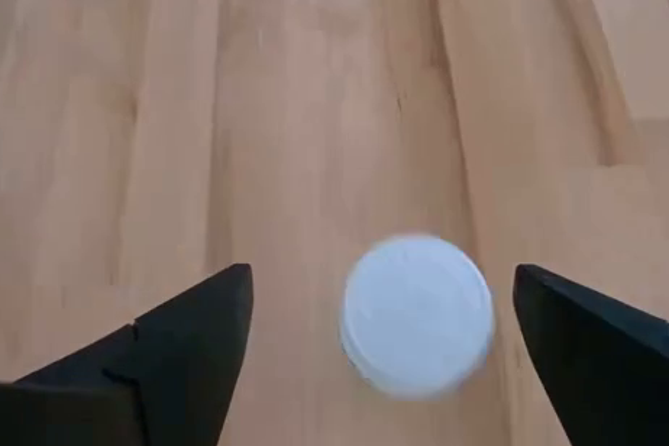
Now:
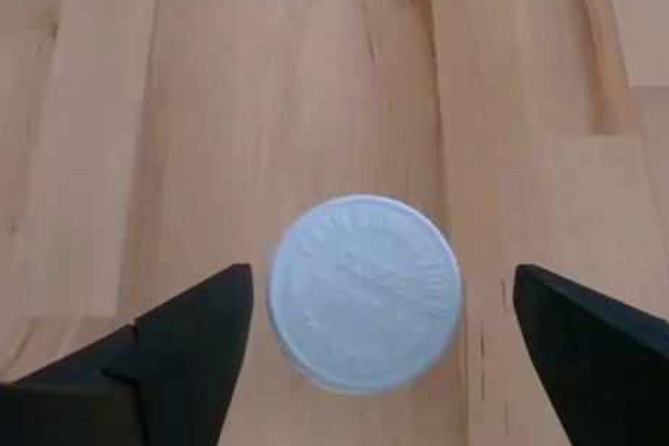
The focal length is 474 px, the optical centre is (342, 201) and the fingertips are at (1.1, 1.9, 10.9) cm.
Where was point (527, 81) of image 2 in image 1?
[539, 124]
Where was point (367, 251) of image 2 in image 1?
[413, 281]
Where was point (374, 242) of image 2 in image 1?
[416, 274]
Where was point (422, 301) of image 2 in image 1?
[459, 318]
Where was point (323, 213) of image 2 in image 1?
[374, 254]
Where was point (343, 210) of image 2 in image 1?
[389, 250]
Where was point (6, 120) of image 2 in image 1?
[100, 188]
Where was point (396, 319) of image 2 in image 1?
[439, 332]
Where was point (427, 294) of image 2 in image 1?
[463, 312]
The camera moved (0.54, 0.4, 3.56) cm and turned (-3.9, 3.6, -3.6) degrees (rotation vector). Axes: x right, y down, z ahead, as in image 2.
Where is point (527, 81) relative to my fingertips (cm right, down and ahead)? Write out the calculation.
Same point in image 1: (539, 124)
Lens distortion: small
Corrected for the turn = (539, 124) rotated by (3.9, -3.6, 3.6) degrees = (512, 104)
Parallax in y = 104 − 81 = 23 px
Pixels from centre = 104 − 201 = -97 px
Depth = (focal length × move down − pixels from centre × move ahead) ÷ parallax = (474 × 0.4 − (-97) × 3.56) ÷ 23 = (189.6 − (-345.32)) ÷ 23 = 534.92 ÷ 23 = 23.3 cm
Right of the camera = (x − centre x) × depth ÷ focal length = (527 − 342) × 23.3 ÷ 474 = 9.1 cm
Down from the camera = (y − centre y) × depth ÷ focal length = (81 − 201) × 23.3 ÷ 474 = -5.9 cm
From the fingertips = (right, down, depth) − fingertips = (9.1, -5.9, 23.3) − (1.1, 1.9, 10.9) = (8.0, -7.8, 12.4) cm
Between the fingers? no
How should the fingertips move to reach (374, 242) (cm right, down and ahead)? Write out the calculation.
Same point in image 1: (416, 274)
Lens distortion: small, but the parallax is too slight for a reliable depth
Depth ≈ 10.6 cm
Right of the camera = (x − centre x) × depth ÷ focal length = (374 − 342) × 10.6 ÷ 474 = 0.7 cm
Down from the camera = (y − centre y) × depth ÷ focal length = (242 − 201) × 10.6 ÷ 474 = 0.9 cm
From the fingertips = (right, down, depth) − fingertips = (0.7, 0.9, 10.6) − (1.1, 1.9, 10.9) = (-0.4, -1.0, -0.3) cm
Between the fingers? yes
